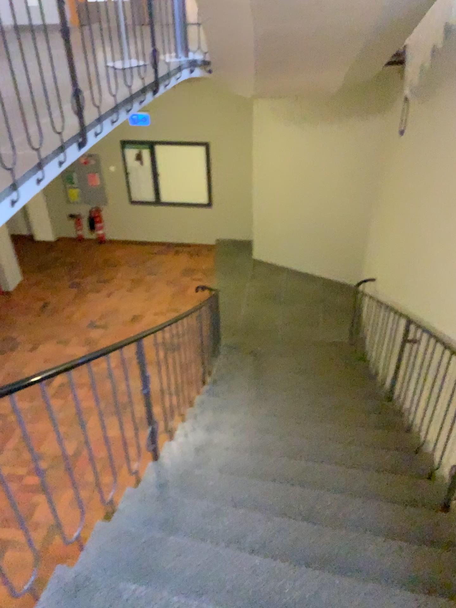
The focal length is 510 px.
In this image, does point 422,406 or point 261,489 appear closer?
point 261,489

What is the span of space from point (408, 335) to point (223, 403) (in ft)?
5.09

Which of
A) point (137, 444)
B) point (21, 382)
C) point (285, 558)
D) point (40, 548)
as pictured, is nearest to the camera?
point (21, 382)

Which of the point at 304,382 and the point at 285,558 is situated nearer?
the point at 285,558

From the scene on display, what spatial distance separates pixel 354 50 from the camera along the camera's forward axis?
12.4 feet

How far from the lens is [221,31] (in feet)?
12.0

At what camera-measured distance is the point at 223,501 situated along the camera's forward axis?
2518 millimetres

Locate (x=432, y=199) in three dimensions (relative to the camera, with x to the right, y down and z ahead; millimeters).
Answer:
(1671, -798, 4117)

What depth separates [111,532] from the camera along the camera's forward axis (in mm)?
2199

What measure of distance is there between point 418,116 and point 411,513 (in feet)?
10.8

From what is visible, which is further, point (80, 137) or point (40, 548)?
point (80, 137)

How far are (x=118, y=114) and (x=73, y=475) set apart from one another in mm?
2906

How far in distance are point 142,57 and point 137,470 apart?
10.7ft

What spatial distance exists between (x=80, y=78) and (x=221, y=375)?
2799 mm

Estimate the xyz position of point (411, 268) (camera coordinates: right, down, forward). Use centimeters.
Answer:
(158, -25, 435)

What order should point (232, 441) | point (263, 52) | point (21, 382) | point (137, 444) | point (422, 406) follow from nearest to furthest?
point (21, 382), point (137, 444), point (232, 441), point (422, 406), point (263, 52)

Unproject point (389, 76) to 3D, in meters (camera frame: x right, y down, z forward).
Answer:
(1.55, -2.11, 4.81)

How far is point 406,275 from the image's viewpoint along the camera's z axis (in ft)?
14.5

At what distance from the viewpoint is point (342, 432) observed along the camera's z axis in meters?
3.61

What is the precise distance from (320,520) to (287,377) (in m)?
2.47

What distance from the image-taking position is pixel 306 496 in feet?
8.75

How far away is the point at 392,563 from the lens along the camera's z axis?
215cm

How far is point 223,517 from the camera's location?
7.77 feet
